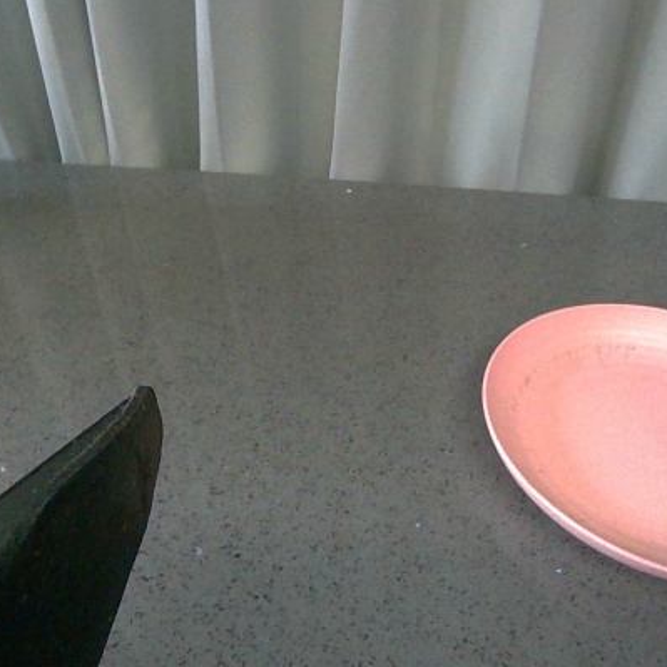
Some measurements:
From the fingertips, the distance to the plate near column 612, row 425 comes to 14.3 inches.
